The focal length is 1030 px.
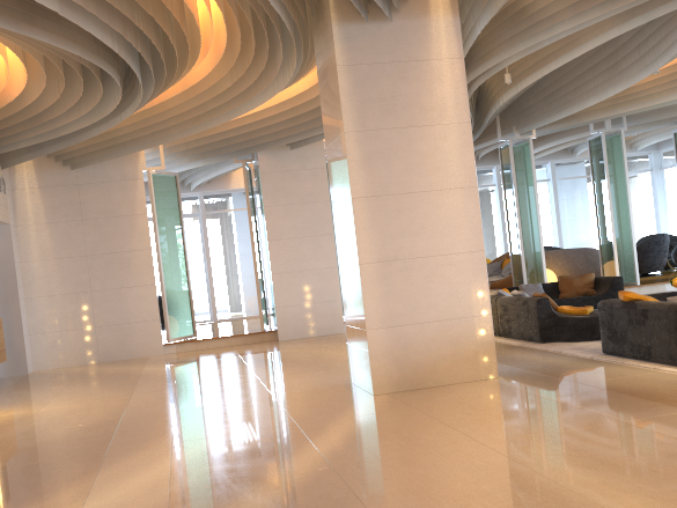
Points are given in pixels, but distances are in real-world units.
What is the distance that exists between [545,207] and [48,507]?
2316cm

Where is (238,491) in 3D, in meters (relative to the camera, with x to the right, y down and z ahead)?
(-0.58, 1.40, 6.07)

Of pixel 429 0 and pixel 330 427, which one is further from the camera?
pixel 429 0

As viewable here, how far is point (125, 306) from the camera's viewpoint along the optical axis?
1906cm

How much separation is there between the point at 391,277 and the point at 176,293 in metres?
10.5

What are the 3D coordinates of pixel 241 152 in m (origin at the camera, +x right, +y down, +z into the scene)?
(-1.79, -1.89, 19.39)

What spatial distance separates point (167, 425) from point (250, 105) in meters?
6.03

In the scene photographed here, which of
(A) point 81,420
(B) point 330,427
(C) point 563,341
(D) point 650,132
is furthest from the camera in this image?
(D) point 650,132

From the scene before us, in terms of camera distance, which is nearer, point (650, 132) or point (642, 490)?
point (642, 490)

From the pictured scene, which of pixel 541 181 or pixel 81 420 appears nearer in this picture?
pixel 81 420

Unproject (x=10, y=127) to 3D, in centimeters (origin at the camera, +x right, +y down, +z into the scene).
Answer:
(-470, -181, 1533)

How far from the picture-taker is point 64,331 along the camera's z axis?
1889cm

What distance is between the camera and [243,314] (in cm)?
2674

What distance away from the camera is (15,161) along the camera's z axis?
17.5 m

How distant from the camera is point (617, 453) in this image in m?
5.78

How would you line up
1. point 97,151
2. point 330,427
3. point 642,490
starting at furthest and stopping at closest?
point 97,151, point 330,427, point 642,490

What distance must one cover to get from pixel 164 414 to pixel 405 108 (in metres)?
3.78

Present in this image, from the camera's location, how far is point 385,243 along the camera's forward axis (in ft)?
32.0

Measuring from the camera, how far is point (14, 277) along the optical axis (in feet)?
59.8

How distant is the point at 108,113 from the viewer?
1341 cm

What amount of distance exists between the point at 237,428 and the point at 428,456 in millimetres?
2629

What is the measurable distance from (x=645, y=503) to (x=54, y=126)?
11713 mm

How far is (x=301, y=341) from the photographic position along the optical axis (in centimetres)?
1830
